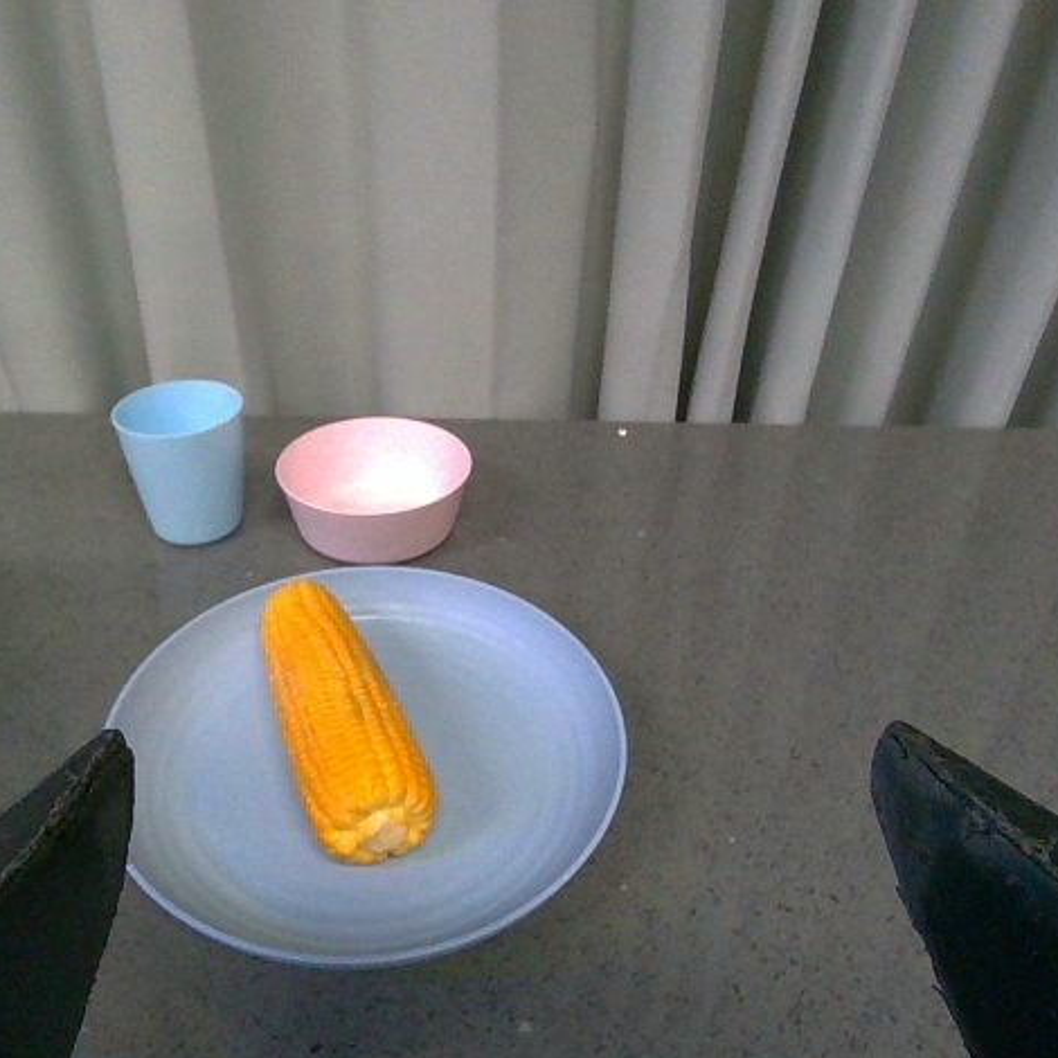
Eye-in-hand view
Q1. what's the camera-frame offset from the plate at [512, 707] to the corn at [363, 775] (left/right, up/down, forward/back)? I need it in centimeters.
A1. 6.5 cm to the left / 1.1 cm down / 8.5 cm back

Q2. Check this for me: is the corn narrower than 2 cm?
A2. No

